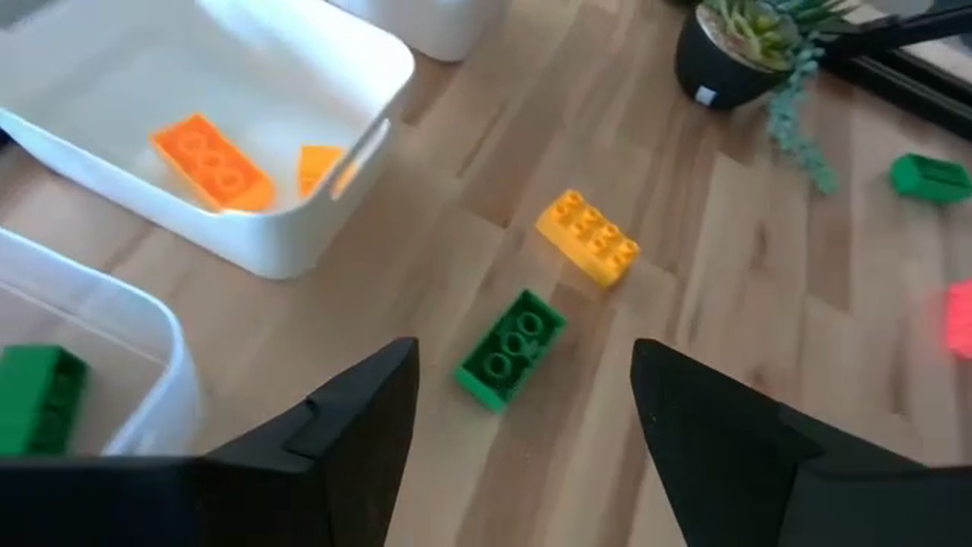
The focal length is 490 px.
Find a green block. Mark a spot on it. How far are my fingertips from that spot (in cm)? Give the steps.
Where the fingertips would meet: at (534, 364), depth ≈ 11.0 cm
Green block: at (494, 371), depth ≈ 26.8 cm
Forward = object depth - fingertip depth = 26.8 - 11.0 = 15.8 cm
Right of the fingertips ≈ -0.7 cm
Down from the fingertips ≈ 3.2 cm
Total distance = sqrt(forward^2 + right^2 + down^2) = sqrt(15.8^2 + (-0.7)^2 + 3.2^2) = 16.1 cm
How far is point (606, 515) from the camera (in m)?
0.27
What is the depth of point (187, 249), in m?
0.28
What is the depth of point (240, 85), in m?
0.33
